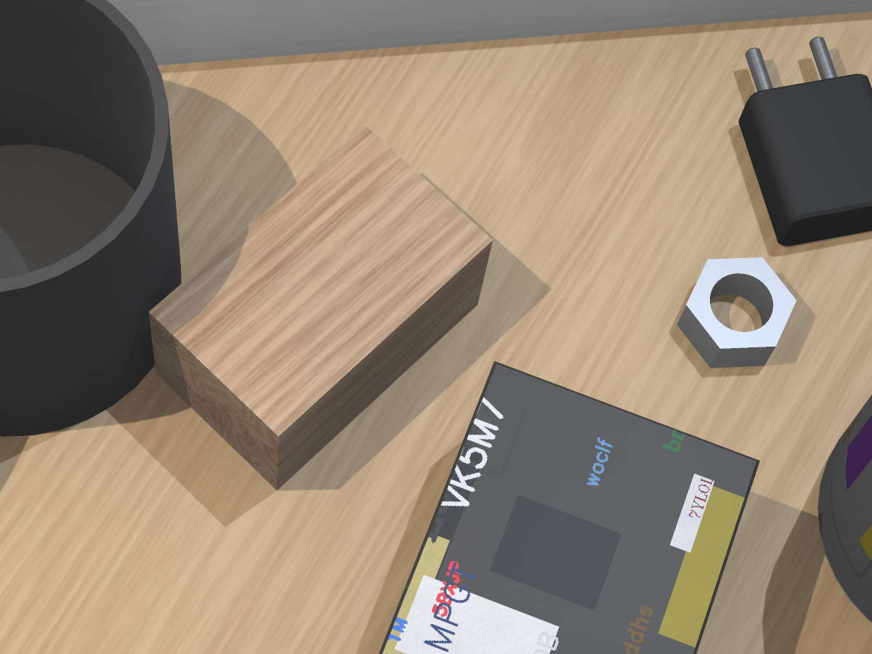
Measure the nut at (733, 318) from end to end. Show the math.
True span ≈ 3.2 cm
Edges: (711, 367), (762, 258)
Apparent span = √((762 - 711)² + (367 - 258)²) = 120 px
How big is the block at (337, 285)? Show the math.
True span ≈ 8.4 cm
Edges: (198, 414), (438, 192)
Apparent span = √((438 - 198)² + (414 - 192)²) = 327 px
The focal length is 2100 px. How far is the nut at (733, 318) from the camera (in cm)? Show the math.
Depth = focal length · true span / apparent span = 2100 · 3.2 / 120 = 56.0 cm
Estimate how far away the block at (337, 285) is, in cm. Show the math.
Depth = focal length · true span / apparent span = 2100 · 8.4 / 327 = 53.9 cm
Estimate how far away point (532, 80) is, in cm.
59.0
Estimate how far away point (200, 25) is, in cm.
56.6
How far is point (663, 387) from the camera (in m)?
0.556
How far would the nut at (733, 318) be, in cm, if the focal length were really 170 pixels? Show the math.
Depth = focal length · true span / apparent span = 170 · 3.2 / 120 = 4.5 cm
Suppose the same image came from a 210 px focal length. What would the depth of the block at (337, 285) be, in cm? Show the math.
Depth = focal length · true span / apparent span = 210 · 8.4 / 327 = 5.4 cm
